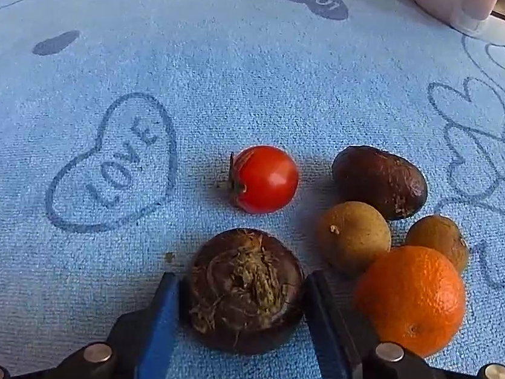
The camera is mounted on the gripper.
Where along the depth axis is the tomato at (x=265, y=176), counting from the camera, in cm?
14 centimetres
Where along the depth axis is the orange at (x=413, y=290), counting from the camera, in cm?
10 centimetres
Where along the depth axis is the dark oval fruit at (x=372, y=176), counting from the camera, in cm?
13 centimetres
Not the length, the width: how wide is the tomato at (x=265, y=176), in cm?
3 centimetres
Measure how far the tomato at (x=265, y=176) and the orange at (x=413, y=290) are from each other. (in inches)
3 inches
